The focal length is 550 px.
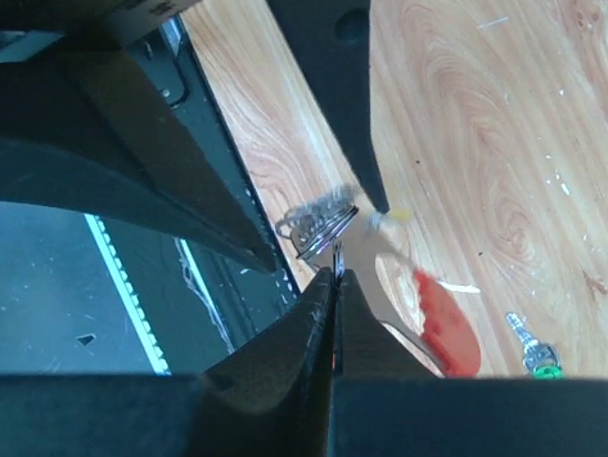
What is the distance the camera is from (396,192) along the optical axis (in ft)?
1.34

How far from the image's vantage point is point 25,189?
0.10m

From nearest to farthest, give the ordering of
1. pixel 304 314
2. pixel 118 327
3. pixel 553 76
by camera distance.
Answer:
pixel 304 314
pixel 553 76
pixel 118 327

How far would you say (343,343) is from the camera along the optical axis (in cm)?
9.1

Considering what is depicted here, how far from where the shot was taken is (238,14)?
0.42 metres

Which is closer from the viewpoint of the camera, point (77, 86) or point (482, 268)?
point (77, 86)

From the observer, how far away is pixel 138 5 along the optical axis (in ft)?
0.39

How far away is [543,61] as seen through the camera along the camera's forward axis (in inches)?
14.98

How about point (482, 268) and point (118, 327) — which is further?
point (118, 327)

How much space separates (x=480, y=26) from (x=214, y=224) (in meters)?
0.32

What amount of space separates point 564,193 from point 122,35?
0.34 metres

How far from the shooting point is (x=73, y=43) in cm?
12.1

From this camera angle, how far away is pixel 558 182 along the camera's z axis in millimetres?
386

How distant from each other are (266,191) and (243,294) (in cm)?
8.2

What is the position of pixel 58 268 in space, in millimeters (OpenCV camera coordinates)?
(-193, 31, 461)

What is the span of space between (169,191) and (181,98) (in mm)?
320

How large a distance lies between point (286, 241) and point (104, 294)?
151 millimetres

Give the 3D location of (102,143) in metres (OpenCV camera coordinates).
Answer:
(-0.039, -0.017, 0.111)

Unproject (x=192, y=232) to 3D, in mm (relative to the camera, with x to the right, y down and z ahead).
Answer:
(-28, 1, 142)

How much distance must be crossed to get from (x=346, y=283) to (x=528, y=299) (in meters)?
0.32

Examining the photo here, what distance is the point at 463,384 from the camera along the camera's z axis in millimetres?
33

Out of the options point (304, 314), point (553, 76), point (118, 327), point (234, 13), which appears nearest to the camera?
point (304, 314)
